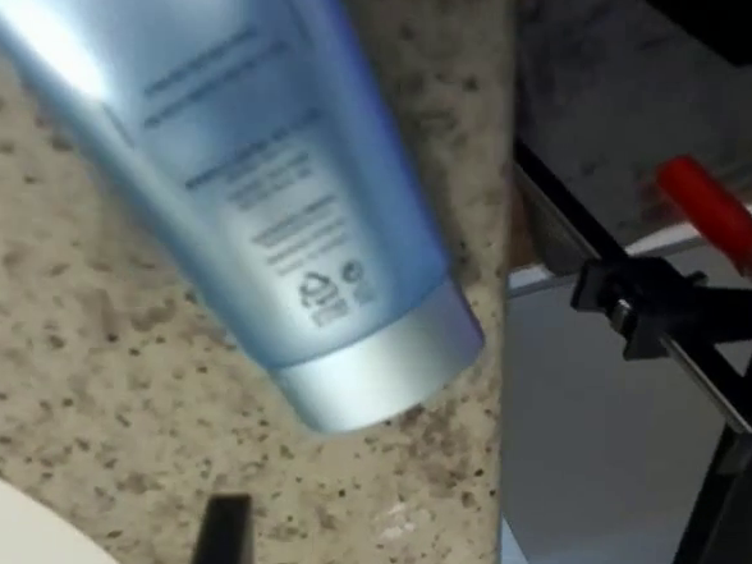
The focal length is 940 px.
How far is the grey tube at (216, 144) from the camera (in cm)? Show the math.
Actual size ≈ 4.4 cm
Opposite edges: (136, 212), (352, 31)
Apparent size = √((352 - 136)² + (212 - 31)²) = 282 px
Distance from the camera = focal length × actual size / apparent size = 940 × 4.4 / 282 = 14.7 cm
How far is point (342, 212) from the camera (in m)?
0.16
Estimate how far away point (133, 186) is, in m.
0.15
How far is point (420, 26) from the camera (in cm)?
16.1
